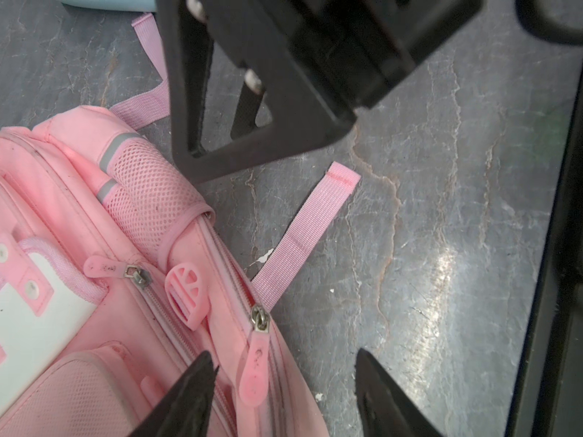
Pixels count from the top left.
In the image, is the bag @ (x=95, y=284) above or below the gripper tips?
Above.
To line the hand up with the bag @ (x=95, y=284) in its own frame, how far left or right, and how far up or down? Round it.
Left: 13 cm, down: 2 cm.
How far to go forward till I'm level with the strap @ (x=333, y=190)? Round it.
13 cm.
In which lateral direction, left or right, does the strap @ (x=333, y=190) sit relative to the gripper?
Right.
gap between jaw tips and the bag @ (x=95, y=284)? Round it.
14 cm.
